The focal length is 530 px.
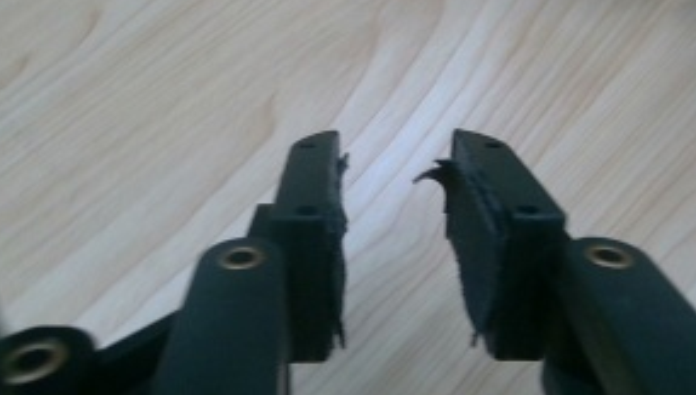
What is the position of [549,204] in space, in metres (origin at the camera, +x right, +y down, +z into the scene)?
(0.031, 0.001, 0.079)

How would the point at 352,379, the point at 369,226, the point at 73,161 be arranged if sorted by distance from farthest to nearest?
the point at 73,161 → the point at 369,226 → the point at 352,379

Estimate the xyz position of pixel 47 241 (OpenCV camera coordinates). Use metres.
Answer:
(-0.095, 0.014, 0.168)

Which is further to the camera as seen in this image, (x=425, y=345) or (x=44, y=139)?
(x=44, y=139)

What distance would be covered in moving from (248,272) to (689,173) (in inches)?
5.59

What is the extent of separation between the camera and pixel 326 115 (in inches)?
7.13

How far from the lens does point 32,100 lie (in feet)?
0.663

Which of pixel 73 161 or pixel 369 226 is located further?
pixel 73 161

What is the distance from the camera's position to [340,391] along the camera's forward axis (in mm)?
134

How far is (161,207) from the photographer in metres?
0.170

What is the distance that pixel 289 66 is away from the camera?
0.642 ft

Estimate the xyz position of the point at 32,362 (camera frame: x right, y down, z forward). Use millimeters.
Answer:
(-37, 19, 63)

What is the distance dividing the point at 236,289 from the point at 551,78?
0.484 feet

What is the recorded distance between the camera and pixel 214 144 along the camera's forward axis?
18.0cm

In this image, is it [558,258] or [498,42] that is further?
[498,42]

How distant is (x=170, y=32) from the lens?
0.214 m

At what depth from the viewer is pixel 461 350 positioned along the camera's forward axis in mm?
136

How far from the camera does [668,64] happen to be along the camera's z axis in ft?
0.575

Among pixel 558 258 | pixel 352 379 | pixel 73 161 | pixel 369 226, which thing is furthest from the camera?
pixel 73 161

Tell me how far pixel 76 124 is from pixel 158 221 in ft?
0.192

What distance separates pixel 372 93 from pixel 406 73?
1.5cm

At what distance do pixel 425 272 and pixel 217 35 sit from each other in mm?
129

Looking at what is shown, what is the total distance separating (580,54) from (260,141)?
116mm
